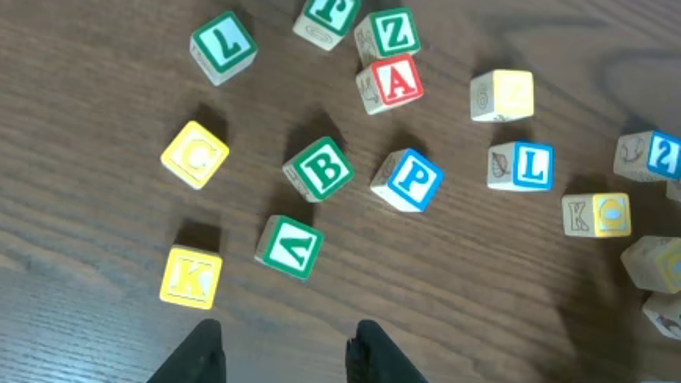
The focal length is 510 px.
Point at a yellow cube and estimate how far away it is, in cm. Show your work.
Pixel: (196, 151)
Opposite edges: (174, 138), (216, 172)
Apparent size = √((216 - 174)² + (172 - 138)²) = 54 px
Real size ≈ 3.1 cm
Distance from the camera = focal length · real size / apparent size = 510 · 3.1 / 54 = 29.3 cm
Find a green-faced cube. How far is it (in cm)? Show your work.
Pixel: (222, 43)
Opposite edges: (199, 63), (247, 31)
Apparent size = √((247 - 199)² + (63 - 31)²) = 58 px
Real size ≈ 3.5 cm
Distance from the camera = focal length · real size / apparent size = 510 · 3.5 / 58 = 30.8 cm
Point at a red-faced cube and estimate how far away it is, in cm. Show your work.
Pixel: (389, 82)
Opposite edges: (361, 92), (418, 73)
Apparent size = √((418 - 361)² + (92 - 73)²) = 60 px
Real size ≈ 3.8 cm
Distance from the camera = focal length · real size / apparent size = 510 · 3.8 / 60 = 32.3 cm
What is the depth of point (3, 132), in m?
0.304
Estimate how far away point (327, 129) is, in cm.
34.6
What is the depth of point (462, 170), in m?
0.364
